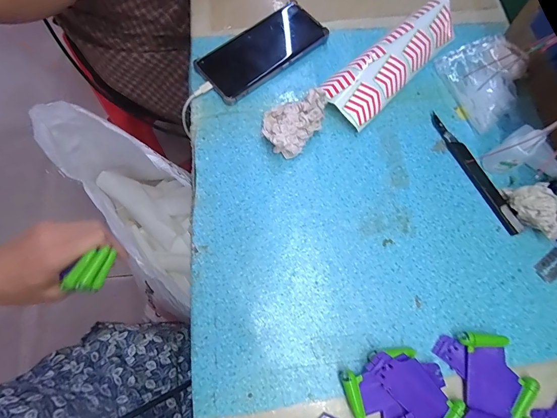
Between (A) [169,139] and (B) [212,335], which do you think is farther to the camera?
(A) [169,139]

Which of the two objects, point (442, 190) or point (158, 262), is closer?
point (442, 190)

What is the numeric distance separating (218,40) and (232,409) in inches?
16.65

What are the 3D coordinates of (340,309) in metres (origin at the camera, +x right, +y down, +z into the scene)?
(0.062, 0.102, 0.315)

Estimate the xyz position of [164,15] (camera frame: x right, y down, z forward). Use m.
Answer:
(-0.174, -0.294, 0.476)

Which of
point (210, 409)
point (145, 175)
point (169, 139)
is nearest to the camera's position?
point (210, 409)

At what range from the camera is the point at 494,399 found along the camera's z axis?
28.3 centimetres

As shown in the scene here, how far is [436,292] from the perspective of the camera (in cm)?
32.1

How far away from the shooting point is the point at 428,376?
289mm

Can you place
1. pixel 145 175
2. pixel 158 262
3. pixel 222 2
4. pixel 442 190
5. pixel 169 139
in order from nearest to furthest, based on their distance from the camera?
pixel 442 190, pixel 222 2, pixel 158 262, pixel 145 175, pixel 169 139

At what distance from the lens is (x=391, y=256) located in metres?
0.33

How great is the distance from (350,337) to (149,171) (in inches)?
21.94

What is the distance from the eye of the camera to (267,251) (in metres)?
0.33

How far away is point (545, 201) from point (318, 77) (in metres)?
0.28

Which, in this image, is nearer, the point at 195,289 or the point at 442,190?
the point at 195,289

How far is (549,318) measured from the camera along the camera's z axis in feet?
1.03

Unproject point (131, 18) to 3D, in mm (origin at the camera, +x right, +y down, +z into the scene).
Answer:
(-223, -288, 474)

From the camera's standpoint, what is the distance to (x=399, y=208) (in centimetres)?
35.0

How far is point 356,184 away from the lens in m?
0.36

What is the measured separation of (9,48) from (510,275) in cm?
160.9

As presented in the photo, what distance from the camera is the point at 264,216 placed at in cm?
34.4

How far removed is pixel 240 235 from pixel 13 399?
0.25 m

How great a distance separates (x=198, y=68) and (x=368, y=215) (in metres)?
0.28
